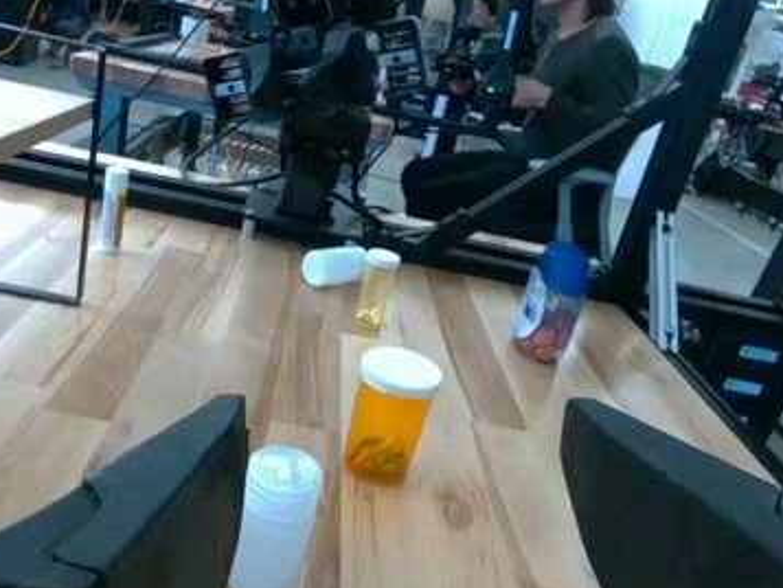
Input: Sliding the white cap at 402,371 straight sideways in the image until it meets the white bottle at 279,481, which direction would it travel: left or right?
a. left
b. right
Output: a. left
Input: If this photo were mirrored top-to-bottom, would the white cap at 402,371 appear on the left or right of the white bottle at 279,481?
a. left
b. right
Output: b. right
